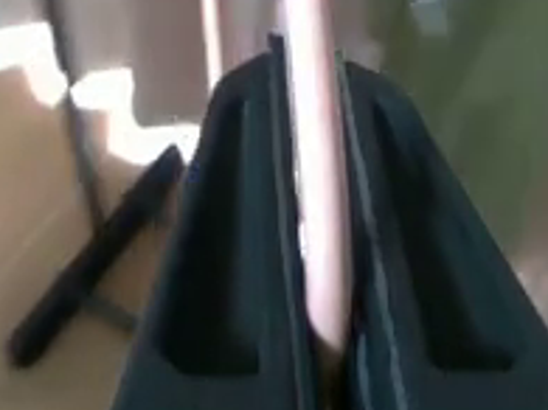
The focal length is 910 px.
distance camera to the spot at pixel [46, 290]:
1.21 m.
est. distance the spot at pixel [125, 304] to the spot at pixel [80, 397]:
0.13 m.
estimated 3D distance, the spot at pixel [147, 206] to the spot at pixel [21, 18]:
0.34 m.
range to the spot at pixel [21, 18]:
1.30 m.
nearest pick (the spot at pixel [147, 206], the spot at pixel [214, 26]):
The spot at pixel [214, 26].
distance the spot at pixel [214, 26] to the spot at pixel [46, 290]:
0.42 m.
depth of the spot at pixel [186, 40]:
1.11 m.
